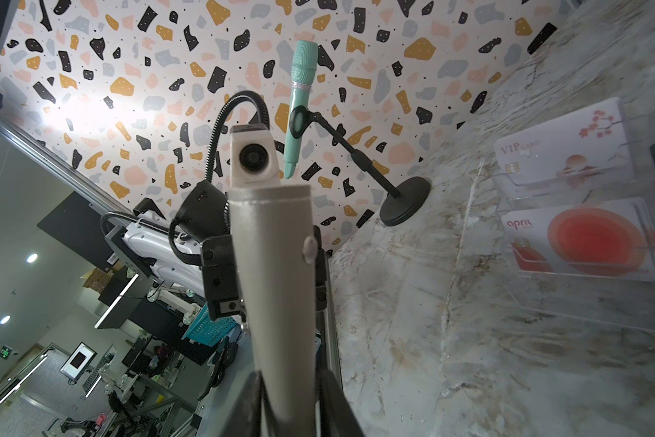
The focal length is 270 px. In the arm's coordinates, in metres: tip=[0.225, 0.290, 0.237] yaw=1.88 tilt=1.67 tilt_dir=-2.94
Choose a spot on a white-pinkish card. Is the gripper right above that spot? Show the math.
White-pinkish card: pixel (562, 149)
Where the gripper would land: below the picture
Offset right in the picture: about 0.201 m
Offset up in the picture: about 0.160 m
Picture right, in the arm's axes = (cos(yaw), sin(yaw)) = (cos(1.88), sin(1.88)) = (-0.304, 0.953)
Picture up, in the arm's axes = (-sin(yaw), cos(yaw)) = (-0.953, -0.304)
Move = offset right * picture right + offset up * picture up = 0.201 * (-0.304, 0.953) + 0.160 * (-0.953, -0.304) = (-0.214, 0.143) m
Target = tip + move = (0.225, 0.290) + (-0.214, 0.143) = (0.011, 0.433) m
Length of the move = sqrt((-0.214)^2 + 0.143^2) = 0.257 m
Lined up (within 0.02 m)? 0.257 >= 0.02, so no
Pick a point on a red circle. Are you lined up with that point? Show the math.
Red circle: pixel (591, 239)
Where the gripper would land: below the picture
Offset right in the picture: about 0.161 m
Offset up in the picture: about 0.123 m
Picture right, in the arm's axes = (cos(yaw), sin(yaw)) = (cos(1.88), sin(1.88)) = (-0.304, 0.953)
Picture up, in the arm's axes = (-sin(yaw), cos(yaw)) = (-0.953, -0.304)
Move = offset right * picture right + offset up * picture up = 0.161 * (-0.304, 0.953) + 0.123 * (-0.953, -0.304) = (-0.166, 0.116) m
Target = tip + move = (0.225, 0.290) + (-0.166, 0.116) = (0.059, 0.406) m
Length of the move = sqrt((-0.166)^2 + 0.116^2) = 0.203 m
Lined up (within 0.02 m)? 0.203 >= 0.02, so no
